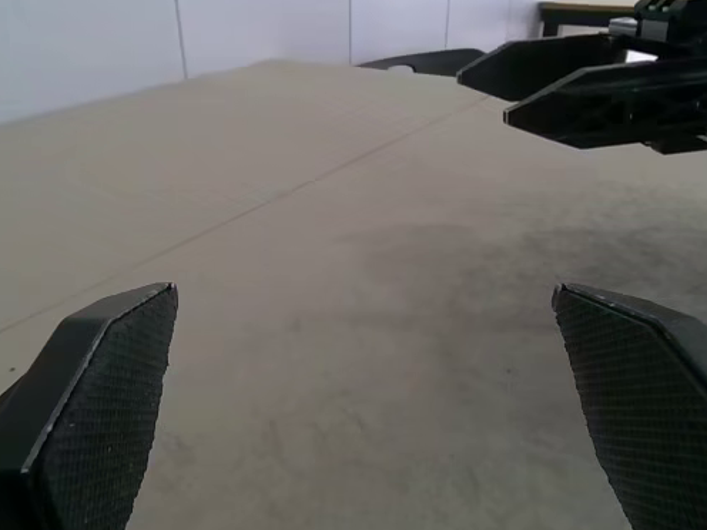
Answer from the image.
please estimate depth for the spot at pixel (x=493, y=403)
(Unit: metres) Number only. 0.206
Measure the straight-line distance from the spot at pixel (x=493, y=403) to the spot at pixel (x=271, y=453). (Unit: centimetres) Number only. 8.1
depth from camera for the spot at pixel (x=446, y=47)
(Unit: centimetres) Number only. 111.2
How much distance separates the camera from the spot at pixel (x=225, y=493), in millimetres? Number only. 171
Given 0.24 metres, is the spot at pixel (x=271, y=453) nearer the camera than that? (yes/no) Yes
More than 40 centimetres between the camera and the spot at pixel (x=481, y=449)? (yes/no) No
